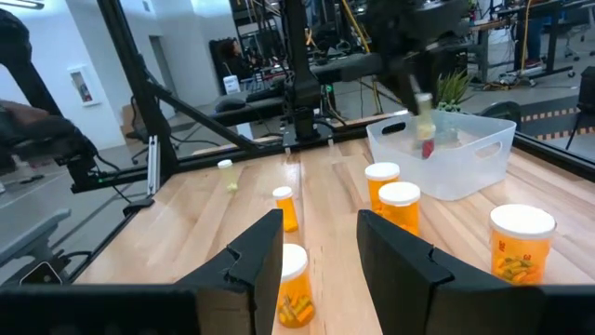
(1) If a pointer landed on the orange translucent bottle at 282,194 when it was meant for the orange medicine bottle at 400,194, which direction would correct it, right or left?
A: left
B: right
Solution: B
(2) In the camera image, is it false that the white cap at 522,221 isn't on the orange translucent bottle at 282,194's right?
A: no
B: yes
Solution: B
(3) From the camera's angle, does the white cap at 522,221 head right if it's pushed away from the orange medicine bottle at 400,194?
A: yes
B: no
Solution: A
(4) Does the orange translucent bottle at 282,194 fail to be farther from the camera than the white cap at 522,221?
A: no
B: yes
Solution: A
